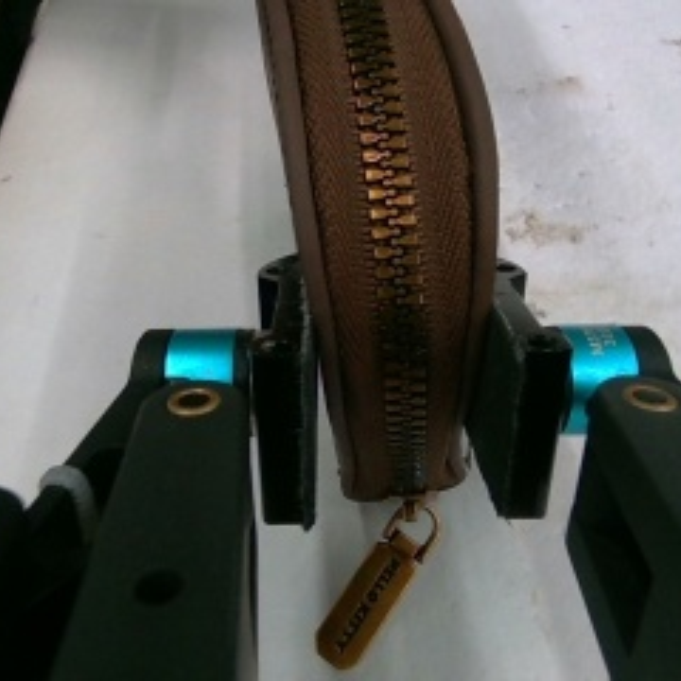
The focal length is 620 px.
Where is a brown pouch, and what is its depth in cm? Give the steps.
Location: (373, 75)
Edge pixels: (299, 255), (494, 222)
Span in pixels = √((494 − 299)² + (255 − 222)²) = 198 px
Real span ≈ 2.9 cm
Distance from the camera = focal length × real span ÷ span in pixels = 620 × 2.9 ÷ 198 = 9.1 cm
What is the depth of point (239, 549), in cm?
5.3
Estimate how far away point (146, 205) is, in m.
0.201
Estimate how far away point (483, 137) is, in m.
0.089
